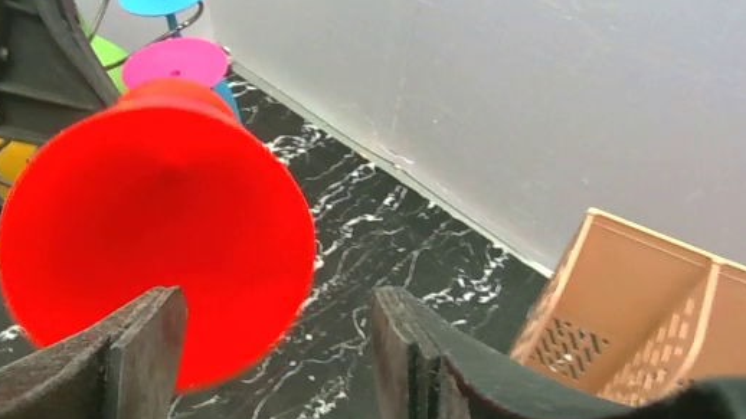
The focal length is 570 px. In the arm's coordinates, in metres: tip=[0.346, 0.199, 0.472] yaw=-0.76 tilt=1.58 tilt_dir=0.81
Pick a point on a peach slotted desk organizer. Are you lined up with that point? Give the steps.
Peach slotted desk organizer: at (643, 314)
Going straight down, the gripper lands at: (279, 343)
Offset right in the picture ≈ 0.260 m
Offset up in the picture ≈ 0.142 m
Picture right, in the arm's axes = (cos(yaw), sin(yaw)) = (cos(-0.76), sin(-0.76)) = (0.725, -0.689)
Picture up, in the arm's axes = (-sin(yaw), cos(yaw)) = (0.689, 0.725)
Move = offset right * picture right + offset up * picture up = 0.260 * (0.725, -0.689) + 0.142 * (0.689, 0.725) = (0.286, -0.076) m
New position = tip + move = (0.346, 0.199) + (0.286, -0.076) = (0.632, 0.123) m
Distance to move = sqrt(0.286^2 + (-0.076)^2) = 0.296 m
Lined up (within 0.02 m)? 0.296 >= 0.02, so no
